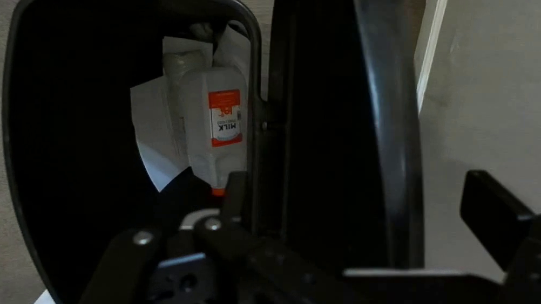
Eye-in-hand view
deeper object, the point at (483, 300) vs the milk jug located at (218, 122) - the milk jug located at (218, 122)
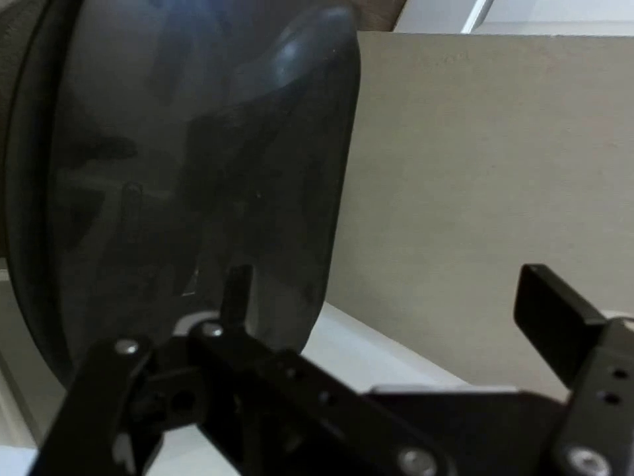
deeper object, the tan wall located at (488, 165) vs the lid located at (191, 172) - the tan wall
